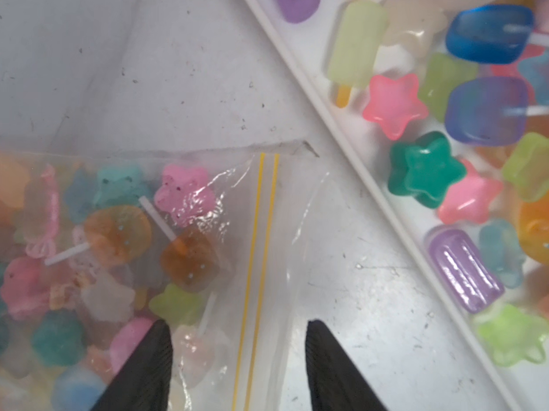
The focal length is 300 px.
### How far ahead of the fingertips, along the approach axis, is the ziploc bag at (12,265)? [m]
0.030

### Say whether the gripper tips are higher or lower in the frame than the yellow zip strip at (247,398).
higher

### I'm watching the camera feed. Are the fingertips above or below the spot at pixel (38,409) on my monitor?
above

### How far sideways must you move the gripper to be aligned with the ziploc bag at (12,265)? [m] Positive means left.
0.095

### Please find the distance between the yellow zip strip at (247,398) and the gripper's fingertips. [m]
0.052

